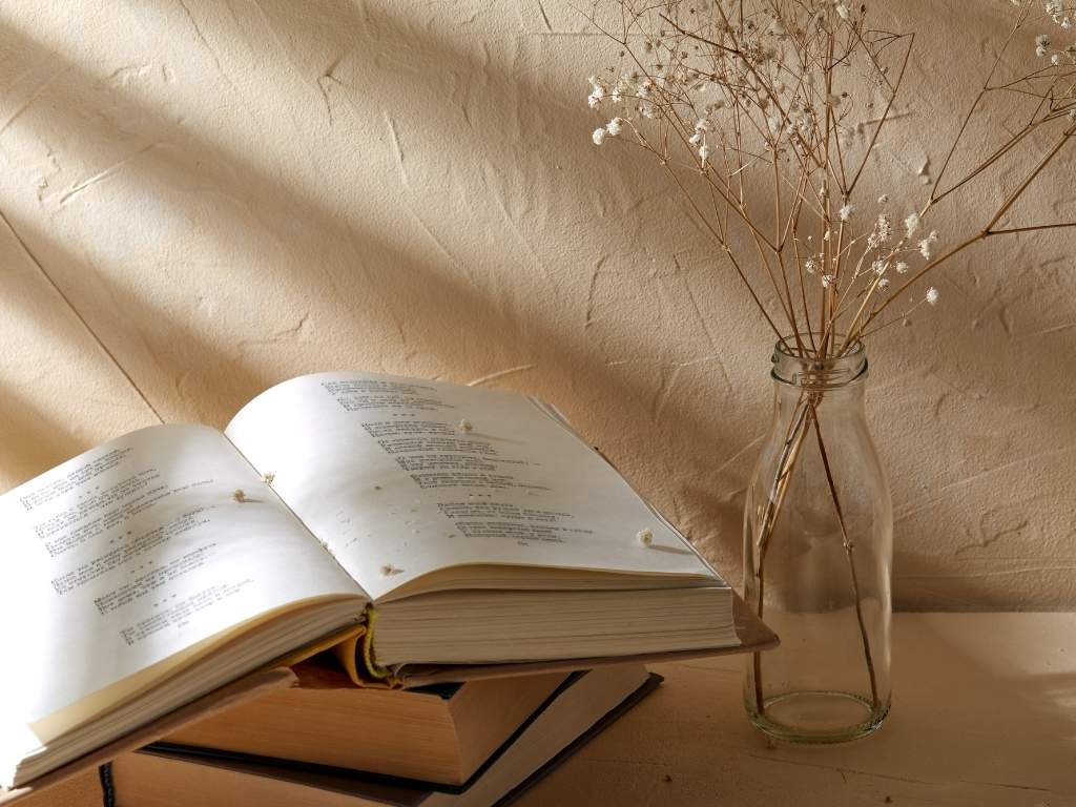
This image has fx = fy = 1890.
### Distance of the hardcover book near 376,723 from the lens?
Around 84.1 cm.

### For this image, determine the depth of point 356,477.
Around 87.6 cm.

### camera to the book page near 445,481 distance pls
Around 88.6 cm.

